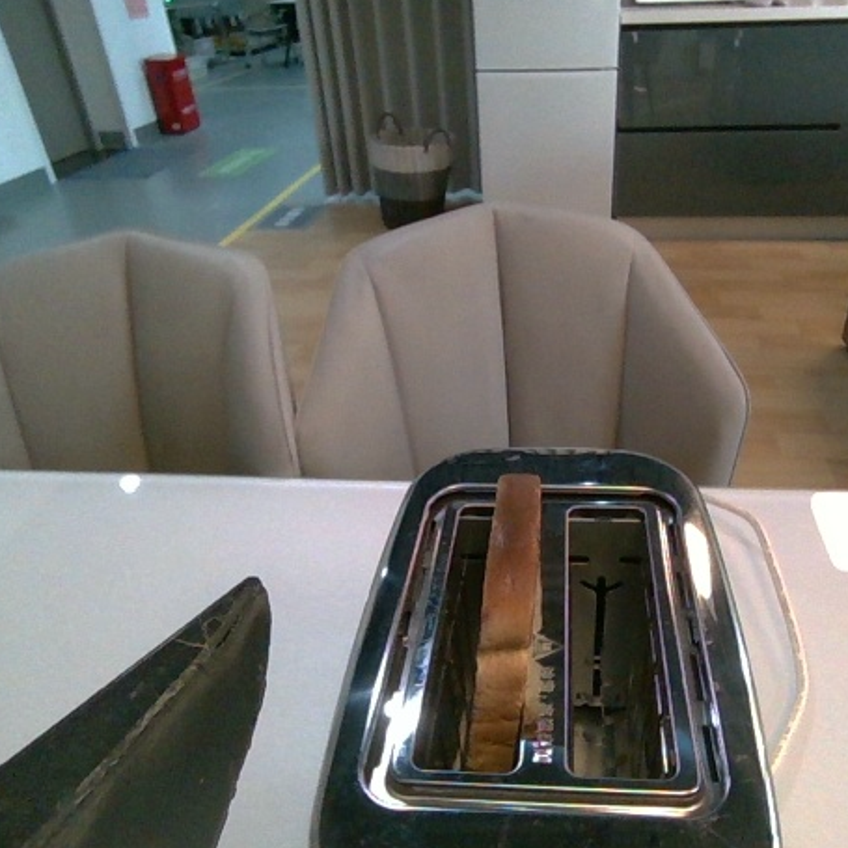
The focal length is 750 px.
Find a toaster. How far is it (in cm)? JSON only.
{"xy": [550, 815], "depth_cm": 23.0}
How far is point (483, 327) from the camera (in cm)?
87.4
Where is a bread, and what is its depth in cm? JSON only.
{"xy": [509, 612], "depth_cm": 26.7}
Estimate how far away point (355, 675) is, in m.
0.287
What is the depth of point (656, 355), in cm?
85.8
